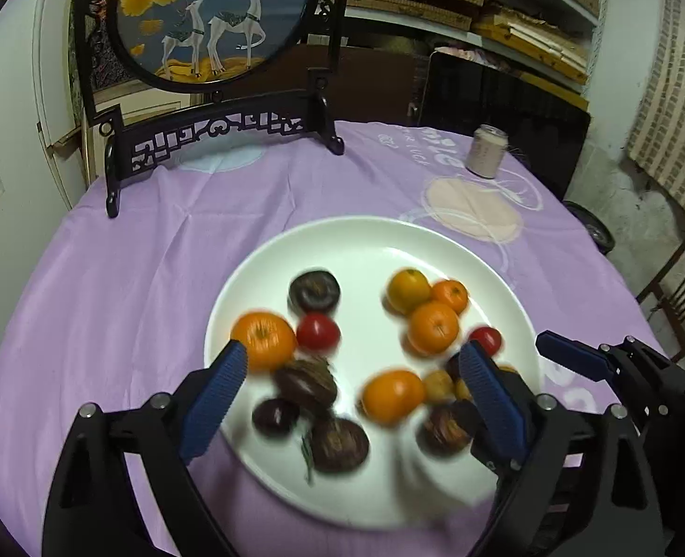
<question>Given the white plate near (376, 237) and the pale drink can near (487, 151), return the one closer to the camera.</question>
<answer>white plate</answer>
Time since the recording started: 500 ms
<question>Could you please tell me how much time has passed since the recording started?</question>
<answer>500 ms</answer>
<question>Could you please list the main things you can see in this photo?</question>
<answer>Plate, assorted fruit, tablecloth, decorative screen, can, gripper fingers</answer>
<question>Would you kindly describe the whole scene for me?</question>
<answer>A white plate holding small orange, red and dark brown produce sits on a table covered with a purple cloth. Behind it are a black-framed decorative panel, a pale can and a dark screen-like panel near some shelves. Black gripper parts with blue pads reach in from the lower edge of the view.</answer>
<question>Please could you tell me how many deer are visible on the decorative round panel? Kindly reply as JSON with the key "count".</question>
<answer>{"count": 2}</answer>
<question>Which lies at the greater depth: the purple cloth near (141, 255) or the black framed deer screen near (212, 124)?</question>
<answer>black framed deer screen</answer>
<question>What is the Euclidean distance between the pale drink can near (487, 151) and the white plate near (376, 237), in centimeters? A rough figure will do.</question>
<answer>32</answer>
